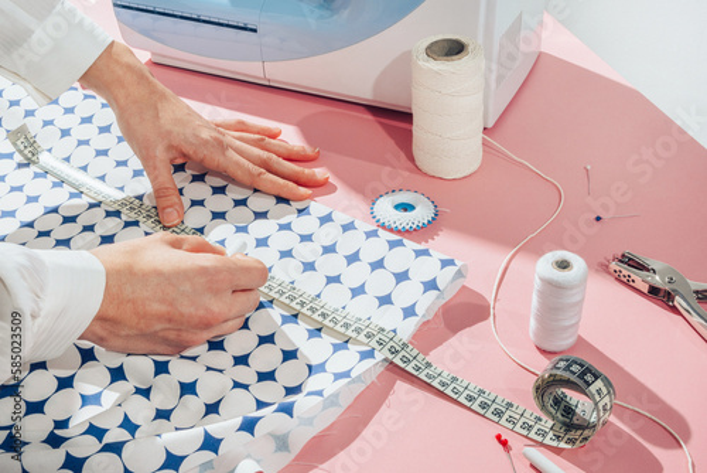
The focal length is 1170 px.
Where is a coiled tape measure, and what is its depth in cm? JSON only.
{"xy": [386, 342], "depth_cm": 89.4}
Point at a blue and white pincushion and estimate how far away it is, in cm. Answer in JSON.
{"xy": [403, 210], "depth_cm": 100.8}
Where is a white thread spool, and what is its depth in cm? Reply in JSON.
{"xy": [447, 105], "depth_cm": 98.7}
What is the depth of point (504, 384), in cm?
87.1
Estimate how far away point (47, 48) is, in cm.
102.8
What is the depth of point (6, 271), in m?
0.805
